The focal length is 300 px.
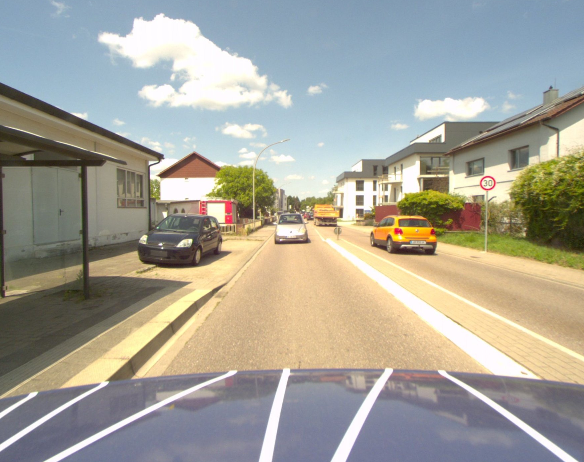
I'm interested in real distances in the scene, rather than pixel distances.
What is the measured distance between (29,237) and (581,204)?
53.6ft

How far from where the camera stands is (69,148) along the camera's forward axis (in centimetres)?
1092

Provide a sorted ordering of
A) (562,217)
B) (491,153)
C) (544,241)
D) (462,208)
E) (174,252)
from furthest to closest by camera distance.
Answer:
(491,153) → (462,208) → (544,241) → (562,217) → (174,252)

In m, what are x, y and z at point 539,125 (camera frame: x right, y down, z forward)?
(15.58, -6.65, 19.03)

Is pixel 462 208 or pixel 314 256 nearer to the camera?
pixel 314 256

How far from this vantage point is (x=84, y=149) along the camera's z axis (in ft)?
38.5

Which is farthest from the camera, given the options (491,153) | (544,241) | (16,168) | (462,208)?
(491,153)

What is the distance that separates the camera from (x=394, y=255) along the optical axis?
433 inches

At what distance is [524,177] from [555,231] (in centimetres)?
210

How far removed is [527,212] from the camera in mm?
11720

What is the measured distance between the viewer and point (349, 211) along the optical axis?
7258 centimetres

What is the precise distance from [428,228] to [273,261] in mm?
5969

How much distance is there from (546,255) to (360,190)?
63.8 meters

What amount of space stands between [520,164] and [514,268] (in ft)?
53.0

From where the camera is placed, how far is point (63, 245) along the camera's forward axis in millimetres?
10660

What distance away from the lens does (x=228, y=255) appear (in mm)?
12009

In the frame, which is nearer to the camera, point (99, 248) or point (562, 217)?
point (562, 217)

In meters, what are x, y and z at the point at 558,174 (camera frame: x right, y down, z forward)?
(8.19, -1.73, 9.36)

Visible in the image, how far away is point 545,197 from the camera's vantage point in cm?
1010

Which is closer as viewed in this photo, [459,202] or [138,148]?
[138,148]

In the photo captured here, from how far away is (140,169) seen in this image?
16221 millimetres

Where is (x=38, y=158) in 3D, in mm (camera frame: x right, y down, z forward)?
(-3387, -969, 3954)

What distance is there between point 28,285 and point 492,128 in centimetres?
3406
